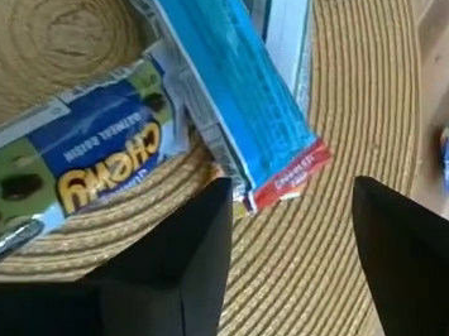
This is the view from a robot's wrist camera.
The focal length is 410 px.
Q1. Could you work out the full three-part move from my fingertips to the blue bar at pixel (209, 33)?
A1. Left 0.9 inches, up 1.4 inches and forward 1.3 inches.

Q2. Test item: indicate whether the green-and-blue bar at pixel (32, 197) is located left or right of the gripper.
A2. Left.

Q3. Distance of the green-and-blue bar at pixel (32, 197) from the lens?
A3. About 4.1 inches.

